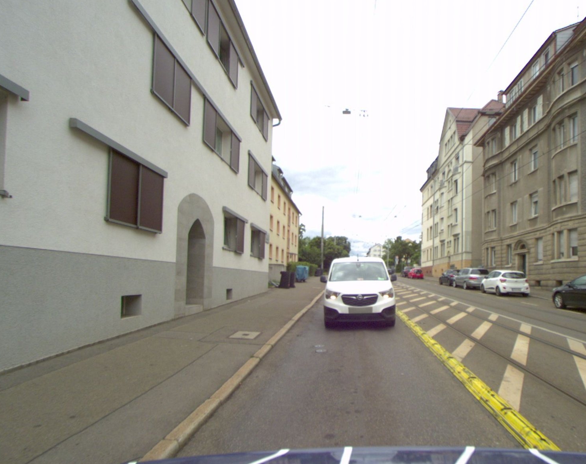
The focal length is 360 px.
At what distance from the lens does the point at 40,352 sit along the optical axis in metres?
5.39

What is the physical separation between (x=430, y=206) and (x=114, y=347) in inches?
2086

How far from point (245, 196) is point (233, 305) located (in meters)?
4.39

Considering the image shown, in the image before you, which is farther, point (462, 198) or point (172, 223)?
point (462, 198)

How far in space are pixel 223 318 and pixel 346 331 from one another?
363 cm

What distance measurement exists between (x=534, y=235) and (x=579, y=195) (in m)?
5.52

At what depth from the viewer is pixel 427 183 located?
5544 centimetres

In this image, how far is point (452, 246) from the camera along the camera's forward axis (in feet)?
133

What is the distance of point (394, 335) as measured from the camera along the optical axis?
806 cm

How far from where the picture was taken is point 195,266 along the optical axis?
10805mm

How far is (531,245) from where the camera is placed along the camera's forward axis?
22.8 m

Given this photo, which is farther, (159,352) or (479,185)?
(479,185)

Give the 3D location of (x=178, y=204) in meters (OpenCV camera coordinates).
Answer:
(-2.65, -0.62, 9.37)

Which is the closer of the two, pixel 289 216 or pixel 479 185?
pixel 479 185

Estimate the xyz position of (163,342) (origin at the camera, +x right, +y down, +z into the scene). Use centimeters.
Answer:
(-244, 217, 735)

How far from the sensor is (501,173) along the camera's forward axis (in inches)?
1111

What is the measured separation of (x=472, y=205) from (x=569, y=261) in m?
19.5

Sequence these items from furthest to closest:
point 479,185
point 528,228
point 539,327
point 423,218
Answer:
point 423,218 → point 479,185 → point 528,228 → point 539,327

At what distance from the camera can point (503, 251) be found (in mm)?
27222

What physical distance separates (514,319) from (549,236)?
1381 cm

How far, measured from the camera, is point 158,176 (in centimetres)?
852

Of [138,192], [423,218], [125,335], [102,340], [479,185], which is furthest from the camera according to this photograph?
[423,218]

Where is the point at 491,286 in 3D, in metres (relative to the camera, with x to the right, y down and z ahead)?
(11.73, 3.15, 19.45)
